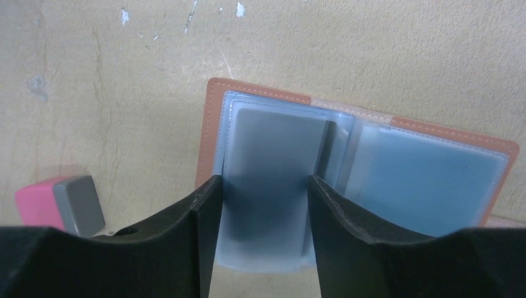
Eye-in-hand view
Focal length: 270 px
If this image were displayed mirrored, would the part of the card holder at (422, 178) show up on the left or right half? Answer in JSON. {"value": "left"}
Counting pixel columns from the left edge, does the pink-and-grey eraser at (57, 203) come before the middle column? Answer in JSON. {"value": "yes"}
